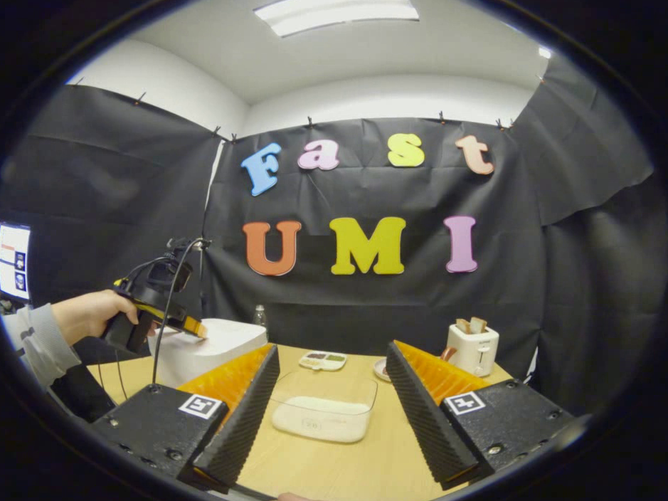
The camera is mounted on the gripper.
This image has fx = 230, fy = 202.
Estimate the camera's range to pixel (x=228, y=124). (in cm) Roughly is fine.

176 cm

What is the depth value of pixel (x=285, y=338), in cm? Roughly is fine.

108 cm

What distance separates pixel (x=325, y=218) from the camera, in cm? Roughly is fine.

114 cm

How far is pixel (x=228, y=124) from pixel (x=285, y=338), in cm? Roughly is fine.

220 cm

camera to pixel (x=234, y=275) distance pls
(in cm) Roughly is fine.

115 cm

Say how far pixel (x=408, y=174) is from pixel (x=376, y=206). (in cm) Roughly is fine.

27 cm

Is pixel (x=376, y=206) more distant from the camera than 240 cm?

no

